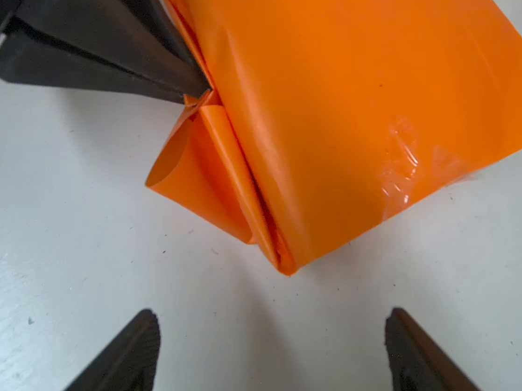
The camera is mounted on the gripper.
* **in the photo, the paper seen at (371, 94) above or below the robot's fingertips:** Above.
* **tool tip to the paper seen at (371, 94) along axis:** 9cm.
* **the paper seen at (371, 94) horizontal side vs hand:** Right.
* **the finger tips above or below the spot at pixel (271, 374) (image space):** Above.
